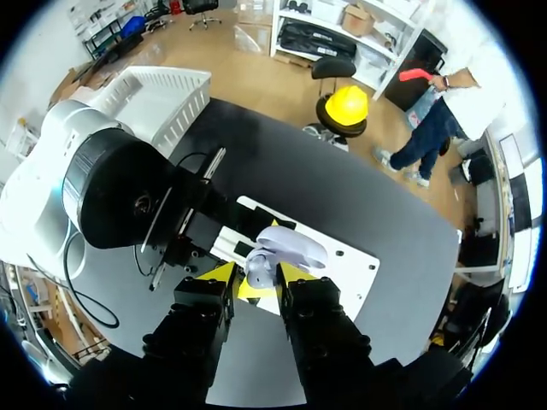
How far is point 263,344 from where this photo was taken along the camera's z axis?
24.7cm

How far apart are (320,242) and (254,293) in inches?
8.33

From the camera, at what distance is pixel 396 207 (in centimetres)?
32.0

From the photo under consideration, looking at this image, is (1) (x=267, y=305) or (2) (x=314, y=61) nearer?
(1) (x=267, y=305)

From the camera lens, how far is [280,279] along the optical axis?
9.4 centimetres

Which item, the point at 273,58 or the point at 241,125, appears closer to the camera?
the point at 241,125

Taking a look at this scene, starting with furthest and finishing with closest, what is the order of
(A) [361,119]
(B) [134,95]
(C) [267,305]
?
(A) [361,119]
(B) [134,95]
(C) [267,305]

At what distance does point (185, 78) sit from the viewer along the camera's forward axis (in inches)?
12.59

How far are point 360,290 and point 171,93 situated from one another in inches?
24.48

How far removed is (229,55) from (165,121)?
1839 mm

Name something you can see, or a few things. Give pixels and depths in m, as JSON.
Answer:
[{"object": "case", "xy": [258, 267], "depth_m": 0.104}]

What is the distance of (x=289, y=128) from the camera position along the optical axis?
0.35 meters

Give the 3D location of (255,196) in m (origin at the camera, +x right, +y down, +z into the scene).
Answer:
(-0.013, -0.005, 0.315)

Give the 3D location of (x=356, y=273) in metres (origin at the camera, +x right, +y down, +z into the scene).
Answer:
(0.170, 0.136, 0.278)

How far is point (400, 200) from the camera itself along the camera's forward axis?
325 millimetres

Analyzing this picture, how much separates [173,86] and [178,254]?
0.44 metres

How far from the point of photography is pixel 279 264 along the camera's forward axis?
0.331 feet

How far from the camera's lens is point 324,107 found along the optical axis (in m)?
0.87
